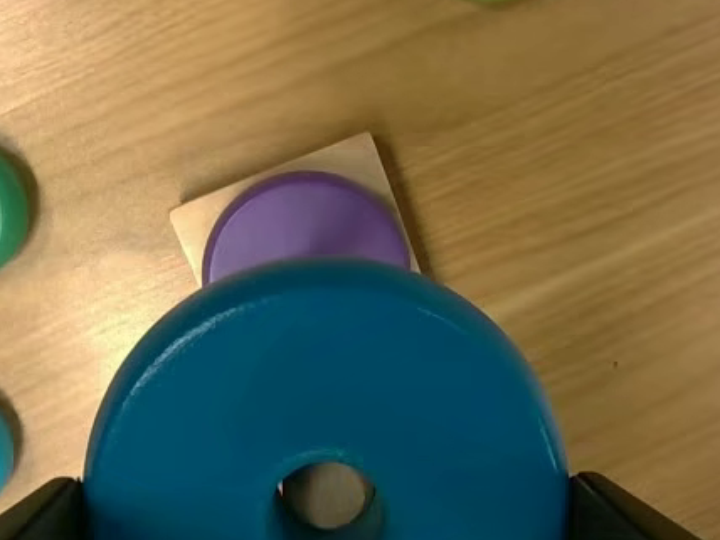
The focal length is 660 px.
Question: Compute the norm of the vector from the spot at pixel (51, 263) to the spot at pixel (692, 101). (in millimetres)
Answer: 276 millimetres

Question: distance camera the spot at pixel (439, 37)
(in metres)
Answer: 0.27 metres

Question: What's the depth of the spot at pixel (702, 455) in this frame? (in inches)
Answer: 12 inches

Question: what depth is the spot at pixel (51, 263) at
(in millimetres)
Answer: 269 millimetres

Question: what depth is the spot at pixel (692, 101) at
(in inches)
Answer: 11 inches

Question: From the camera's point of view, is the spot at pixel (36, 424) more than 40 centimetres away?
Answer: No

